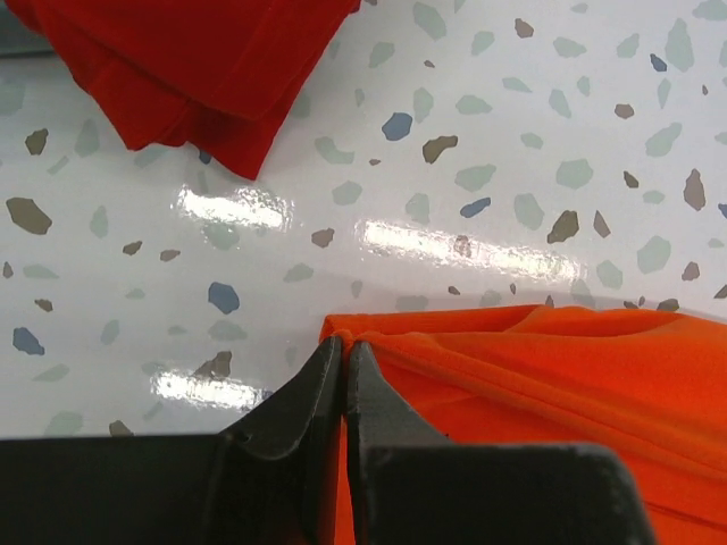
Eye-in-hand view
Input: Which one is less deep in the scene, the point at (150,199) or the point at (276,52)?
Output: The point at (276,52), it seems.
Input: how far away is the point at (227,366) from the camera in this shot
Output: Roughly 200 mm.
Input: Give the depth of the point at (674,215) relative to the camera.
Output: Depth: 223 mm.
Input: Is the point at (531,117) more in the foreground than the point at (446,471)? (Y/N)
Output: N
